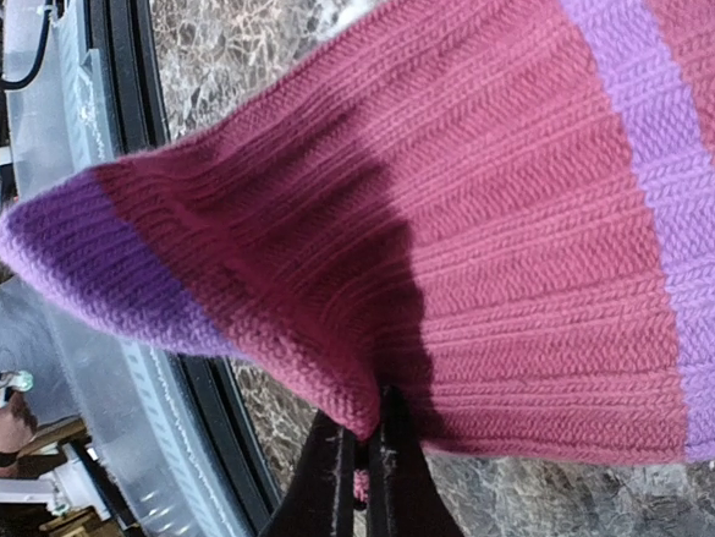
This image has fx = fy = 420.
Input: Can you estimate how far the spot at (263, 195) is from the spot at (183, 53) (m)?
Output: 0.078 m
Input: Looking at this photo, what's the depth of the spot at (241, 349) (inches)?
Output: 2.5 in.
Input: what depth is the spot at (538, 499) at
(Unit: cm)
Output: Around 7.7 cm.
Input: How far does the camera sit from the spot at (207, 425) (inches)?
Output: That's 7.0 in.
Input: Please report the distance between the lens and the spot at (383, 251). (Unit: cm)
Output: Roughly 7.3 cm.
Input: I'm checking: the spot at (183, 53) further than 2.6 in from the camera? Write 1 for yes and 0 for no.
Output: 1
